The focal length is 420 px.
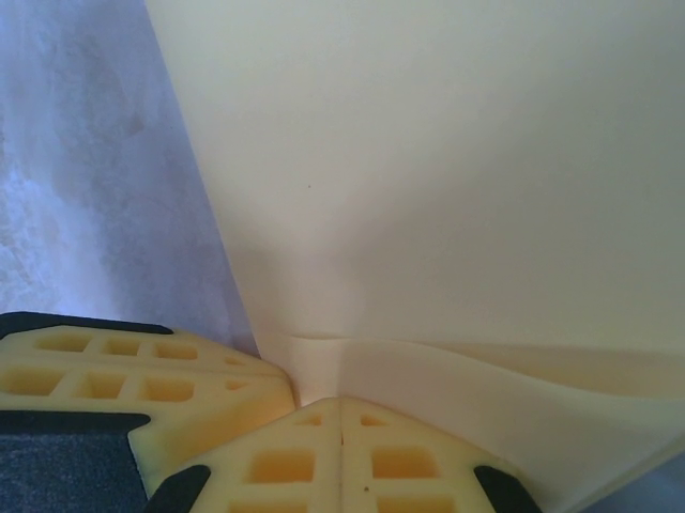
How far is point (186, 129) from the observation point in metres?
0.100

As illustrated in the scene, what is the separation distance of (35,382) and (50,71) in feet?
0.374

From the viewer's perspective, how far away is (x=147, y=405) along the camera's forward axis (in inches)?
2.91

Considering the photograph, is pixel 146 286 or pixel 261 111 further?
pixel 146 286

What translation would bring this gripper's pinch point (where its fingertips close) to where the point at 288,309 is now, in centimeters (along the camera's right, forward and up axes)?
(-1.3, 0.1, 2.5)

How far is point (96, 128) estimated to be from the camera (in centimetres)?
13.0

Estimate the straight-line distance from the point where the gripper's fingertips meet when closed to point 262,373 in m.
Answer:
0.022

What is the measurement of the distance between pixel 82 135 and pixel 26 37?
0.044 metres

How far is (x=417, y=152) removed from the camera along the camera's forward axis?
0.212 ft

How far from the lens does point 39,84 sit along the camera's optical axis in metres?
0.148

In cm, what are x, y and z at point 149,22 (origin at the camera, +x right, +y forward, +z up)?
(-4.6, 9.8, 5.6)

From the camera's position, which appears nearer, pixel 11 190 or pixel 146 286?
pixel 146 286

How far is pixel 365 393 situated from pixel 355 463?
2.2 centimetres

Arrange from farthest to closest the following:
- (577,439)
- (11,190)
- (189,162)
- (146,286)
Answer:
(11,190) > (146,286) > (189,162) > (577,439)

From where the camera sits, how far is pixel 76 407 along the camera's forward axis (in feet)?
0.225

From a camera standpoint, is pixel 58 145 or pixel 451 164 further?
pixel 58 145

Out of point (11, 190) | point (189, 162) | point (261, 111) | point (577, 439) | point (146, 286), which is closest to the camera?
point (577, 439)

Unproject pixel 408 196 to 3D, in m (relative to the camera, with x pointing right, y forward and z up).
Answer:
(0.011, 0.068, 0.010)

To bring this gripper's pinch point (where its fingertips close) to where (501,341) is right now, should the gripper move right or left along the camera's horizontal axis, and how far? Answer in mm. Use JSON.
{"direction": "right", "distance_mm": 24}

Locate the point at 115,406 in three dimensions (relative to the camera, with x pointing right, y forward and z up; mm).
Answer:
(-39, 71, -25)

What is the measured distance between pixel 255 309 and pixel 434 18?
0.072 m

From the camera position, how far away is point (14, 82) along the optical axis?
16.3cm

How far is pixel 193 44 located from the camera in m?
0.090

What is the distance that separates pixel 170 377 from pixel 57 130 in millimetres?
117

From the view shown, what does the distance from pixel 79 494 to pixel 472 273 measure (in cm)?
6.7

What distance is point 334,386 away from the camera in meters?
0.091

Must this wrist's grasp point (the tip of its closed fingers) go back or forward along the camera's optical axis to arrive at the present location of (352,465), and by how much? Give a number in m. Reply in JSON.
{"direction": "back", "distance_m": 0.030}
